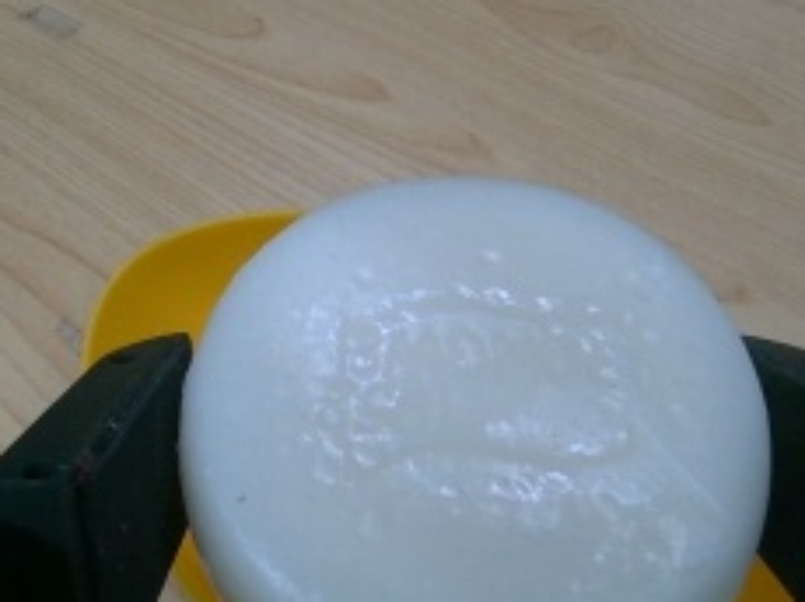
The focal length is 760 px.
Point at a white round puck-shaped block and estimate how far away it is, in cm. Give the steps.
Location: (474, 453)
Opposite edges: (183, 462), (768, 462)
Size in pixels = 768 − 183 = 585 px
Physical size ≈ 6.2 cm
Depth = focal length × physical size / size in pixels = 760 × 6.2 / 585 = 8.1 cm
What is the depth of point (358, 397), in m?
0.08
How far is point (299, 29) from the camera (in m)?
0.24
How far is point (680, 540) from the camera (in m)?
0.07
